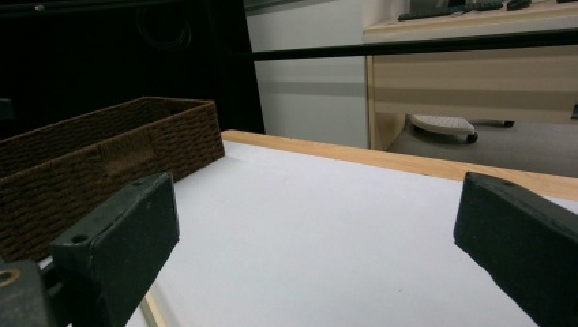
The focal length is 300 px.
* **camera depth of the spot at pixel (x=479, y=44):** 37 in.
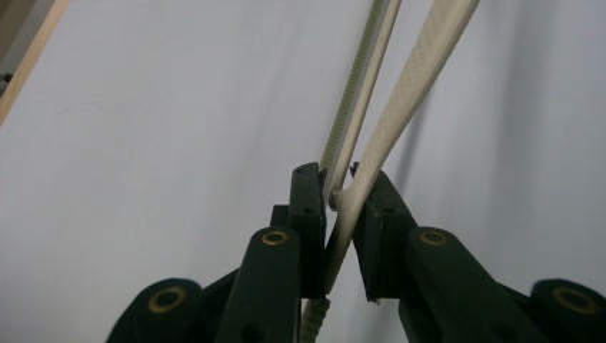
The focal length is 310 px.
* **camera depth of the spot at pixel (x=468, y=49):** 6 in.
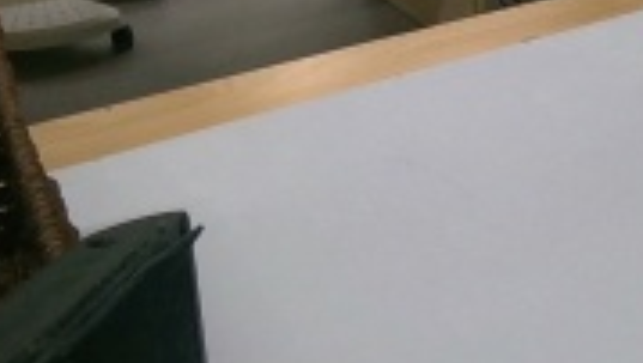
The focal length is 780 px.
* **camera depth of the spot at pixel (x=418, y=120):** 19 in.
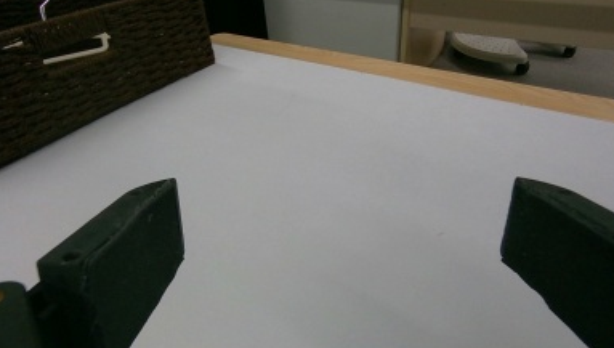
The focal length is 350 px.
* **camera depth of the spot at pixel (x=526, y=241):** 3 in.
